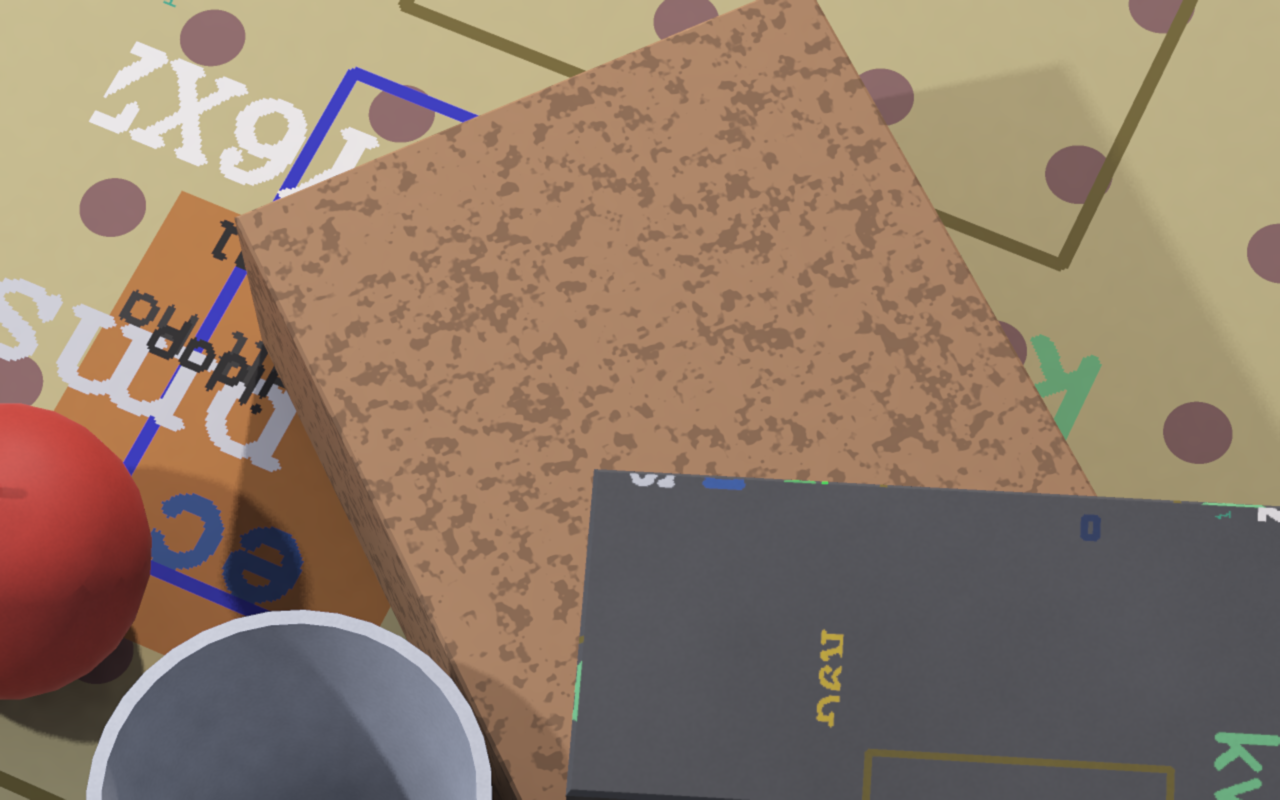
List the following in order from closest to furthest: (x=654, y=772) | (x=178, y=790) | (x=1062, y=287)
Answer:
(x=654, y=772) → (x=178, y=790) → (x=1062, y=287)

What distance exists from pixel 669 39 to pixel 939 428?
0.112 metres

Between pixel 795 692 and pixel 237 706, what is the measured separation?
27.0cm

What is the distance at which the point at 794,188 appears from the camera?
101.0 cm

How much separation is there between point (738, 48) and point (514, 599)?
0.463 ft

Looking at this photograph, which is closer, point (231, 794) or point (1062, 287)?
point (231, 794)

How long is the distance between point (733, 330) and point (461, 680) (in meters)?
0.099

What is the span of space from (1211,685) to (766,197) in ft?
1.017

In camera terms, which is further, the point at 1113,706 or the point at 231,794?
the point at 231,794

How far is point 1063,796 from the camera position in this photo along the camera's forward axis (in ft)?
2.333

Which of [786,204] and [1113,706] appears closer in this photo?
[1113,706]

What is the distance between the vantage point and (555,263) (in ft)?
3.292

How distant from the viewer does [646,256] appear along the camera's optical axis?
3.292ft

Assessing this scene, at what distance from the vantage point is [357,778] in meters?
0.994

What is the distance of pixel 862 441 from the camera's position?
98.2 cm

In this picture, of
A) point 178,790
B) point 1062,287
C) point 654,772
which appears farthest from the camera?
point 1062,287

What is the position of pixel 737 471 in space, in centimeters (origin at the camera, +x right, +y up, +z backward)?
(2.1, -1.5, -98.0)

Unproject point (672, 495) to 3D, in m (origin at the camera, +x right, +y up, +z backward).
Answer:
(0.005, -0.015, -0.736)

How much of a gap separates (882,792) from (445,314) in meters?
0.308

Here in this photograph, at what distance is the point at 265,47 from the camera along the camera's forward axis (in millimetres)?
1100

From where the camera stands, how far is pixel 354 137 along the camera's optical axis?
1.088 meters

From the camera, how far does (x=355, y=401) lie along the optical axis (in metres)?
0.990

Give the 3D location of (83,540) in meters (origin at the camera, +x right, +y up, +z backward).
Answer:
(-0.119, -0.030, -0.987)
